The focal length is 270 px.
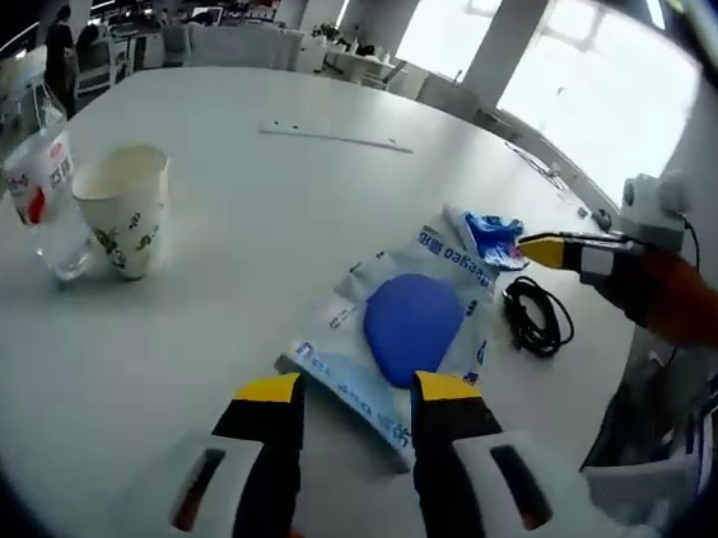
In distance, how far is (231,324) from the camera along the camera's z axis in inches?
6.37

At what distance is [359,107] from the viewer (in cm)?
61.1

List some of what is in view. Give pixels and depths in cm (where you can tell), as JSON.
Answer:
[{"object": "coiled black cable", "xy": [535, 319]}, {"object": "red label", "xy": [42, 191]}, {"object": "white round table", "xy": [237, 197], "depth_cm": 24.2}]

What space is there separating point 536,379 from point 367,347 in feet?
0.61

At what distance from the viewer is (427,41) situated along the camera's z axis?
2855 millimetres

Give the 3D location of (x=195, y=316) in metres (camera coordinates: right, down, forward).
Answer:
(-0.110, 0.033, 0.155)

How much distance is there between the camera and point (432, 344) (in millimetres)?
191

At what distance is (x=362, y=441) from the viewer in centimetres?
14.0

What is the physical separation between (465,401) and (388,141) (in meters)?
0.49

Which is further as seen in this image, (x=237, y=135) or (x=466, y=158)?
(x=466, y=158)

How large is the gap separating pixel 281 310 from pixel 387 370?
0.275 ft

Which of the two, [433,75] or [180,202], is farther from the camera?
[433,75]

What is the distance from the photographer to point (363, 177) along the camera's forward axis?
34.6 centimetres

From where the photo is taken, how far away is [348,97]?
2.167 feet

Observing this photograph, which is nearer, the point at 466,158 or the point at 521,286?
the point at 521,286

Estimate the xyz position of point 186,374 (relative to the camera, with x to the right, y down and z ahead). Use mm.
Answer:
(-104, 65, 129)

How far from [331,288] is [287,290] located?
3.6 cm

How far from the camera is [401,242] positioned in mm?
274
